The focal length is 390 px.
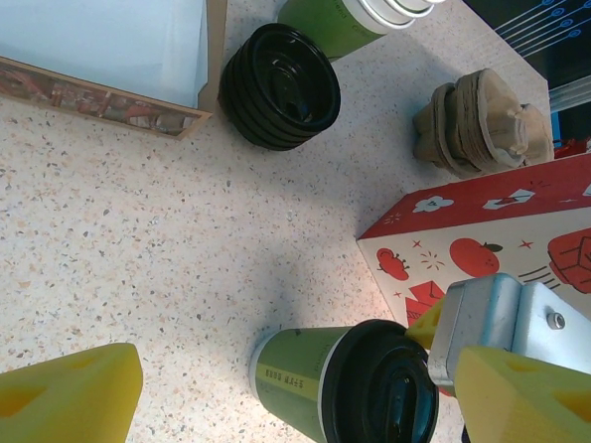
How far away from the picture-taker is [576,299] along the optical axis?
272 mm

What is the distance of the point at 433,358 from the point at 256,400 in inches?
7.85

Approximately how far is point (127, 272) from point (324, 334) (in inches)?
5.32

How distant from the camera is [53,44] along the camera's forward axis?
0.22 metres

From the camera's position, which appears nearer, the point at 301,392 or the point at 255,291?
the point at 301,392

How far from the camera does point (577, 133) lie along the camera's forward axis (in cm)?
81.2

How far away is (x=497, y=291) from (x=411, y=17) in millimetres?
234

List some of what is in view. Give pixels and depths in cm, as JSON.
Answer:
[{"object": "cup", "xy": [297, 376], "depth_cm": 23.7}, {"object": "red-and-white gift bag", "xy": [511, 218], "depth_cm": 28.0}]

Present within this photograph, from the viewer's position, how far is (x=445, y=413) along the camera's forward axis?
1.437ft

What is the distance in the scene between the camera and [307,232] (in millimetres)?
353

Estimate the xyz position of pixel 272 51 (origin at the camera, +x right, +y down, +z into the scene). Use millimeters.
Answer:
(-18, -133, 301)

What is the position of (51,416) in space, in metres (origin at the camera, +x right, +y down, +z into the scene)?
(-0.039, 0.031, 0.061)

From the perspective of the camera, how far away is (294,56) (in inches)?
12.32

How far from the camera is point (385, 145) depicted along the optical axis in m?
0.44

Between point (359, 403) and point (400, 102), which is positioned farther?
point (400, 102)

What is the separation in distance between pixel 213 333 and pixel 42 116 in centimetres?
18.2

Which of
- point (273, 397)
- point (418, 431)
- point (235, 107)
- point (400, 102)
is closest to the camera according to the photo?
point (418, 431)

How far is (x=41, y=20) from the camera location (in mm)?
221
